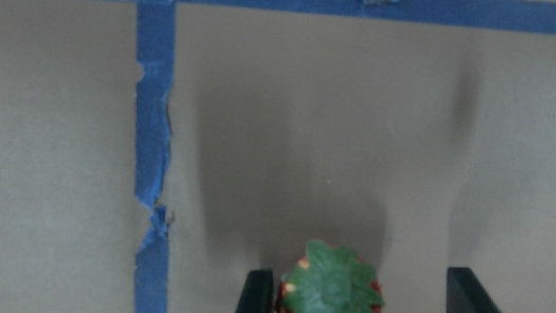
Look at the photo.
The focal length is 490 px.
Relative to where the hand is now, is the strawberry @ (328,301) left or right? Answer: left
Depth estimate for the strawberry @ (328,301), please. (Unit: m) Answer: around 0.129 meters
